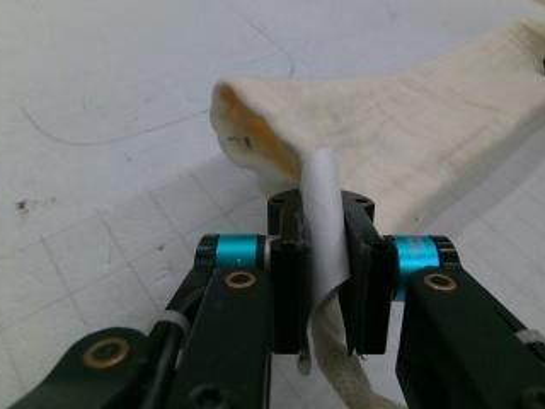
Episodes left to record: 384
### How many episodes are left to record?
384 episodes

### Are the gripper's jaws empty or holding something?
Holding something

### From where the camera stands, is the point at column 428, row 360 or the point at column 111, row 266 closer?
the point at column 428, row 360

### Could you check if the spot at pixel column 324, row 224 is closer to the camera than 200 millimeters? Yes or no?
yes

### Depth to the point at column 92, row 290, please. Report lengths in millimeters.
118 millimeters

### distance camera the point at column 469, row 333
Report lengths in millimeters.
56 millimeters

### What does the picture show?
A black robot gripper with blue bands holds a curled white strip beside a cream-coloured piece of fabric on a white surface marked with grid lines.

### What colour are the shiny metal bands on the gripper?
Bright blue

